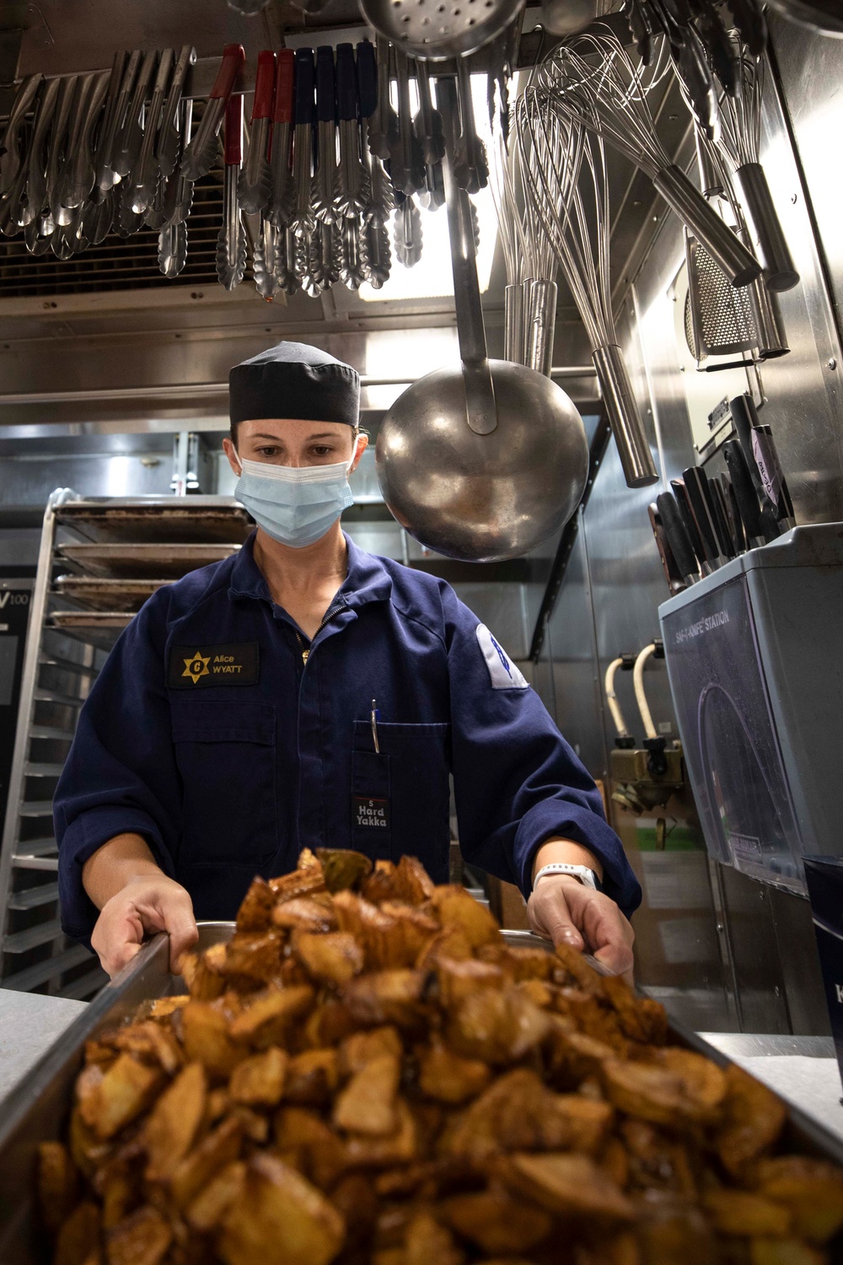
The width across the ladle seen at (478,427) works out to 21 cm.
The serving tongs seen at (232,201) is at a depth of 106 cm.
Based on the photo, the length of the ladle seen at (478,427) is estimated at 50 cm.
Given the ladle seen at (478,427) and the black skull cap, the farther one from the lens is the black skull cap.
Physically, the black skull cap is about 20 cm in length.
